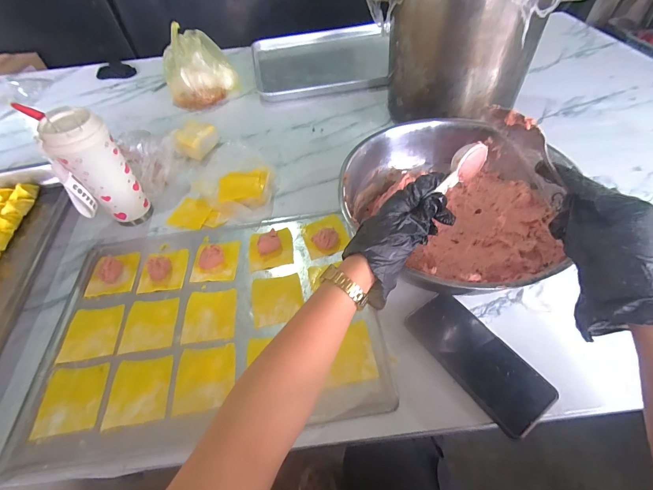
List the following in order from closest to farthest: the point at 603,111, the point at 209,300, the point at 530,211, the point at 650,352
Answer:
the point at 650,352 < the point at 530,211 < the point at 209,300 < the point at 603,111

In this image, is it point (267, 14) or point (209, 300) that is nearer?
point (209, 300)

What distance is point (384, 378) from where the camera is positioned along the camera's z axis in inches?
15.05

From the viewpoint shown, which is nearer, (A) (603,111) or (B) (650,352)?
(B) (650,352)

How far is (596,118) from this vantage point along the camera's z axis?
70.3 centimetres

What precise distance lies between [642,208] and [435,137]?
13.15 inches

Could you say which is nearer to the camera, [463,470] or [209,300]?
[209,300]

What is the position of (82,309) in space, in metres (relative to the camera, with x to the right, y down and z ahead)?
(-0.368, 0.097, 0.478)

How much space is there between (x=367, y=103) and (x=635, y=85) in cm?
64.4

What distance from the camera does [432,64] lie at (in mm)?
587

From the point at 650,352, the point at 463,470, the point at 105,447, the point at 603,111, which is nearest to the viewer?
the point at 650,352

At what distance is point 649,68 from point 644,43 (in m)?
1.51

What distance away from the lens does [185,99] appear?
0.84 m

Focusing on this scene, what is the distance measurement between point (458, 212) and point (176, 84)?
2.595 ft

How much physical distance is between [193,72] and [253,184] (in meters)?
0.44

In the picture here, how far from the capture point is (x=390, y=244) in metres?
0.30

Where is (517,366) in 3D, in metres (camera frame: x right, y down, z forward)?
(0.222, 0.141, 0.368)

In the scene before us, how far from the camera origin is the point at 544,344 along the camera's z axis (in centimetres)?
40.0

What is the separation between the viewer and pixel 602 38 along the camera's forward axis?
953 millimetres

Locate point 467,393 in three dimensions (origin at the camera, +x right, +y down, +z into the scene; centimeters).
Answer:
(16.4, 17.2, 36.7)

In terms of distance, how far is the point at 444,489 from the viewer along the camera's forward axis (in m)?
0.45

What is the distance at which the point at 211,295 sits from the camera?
1.593ft

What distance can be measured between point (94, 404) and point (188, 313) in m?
0.15
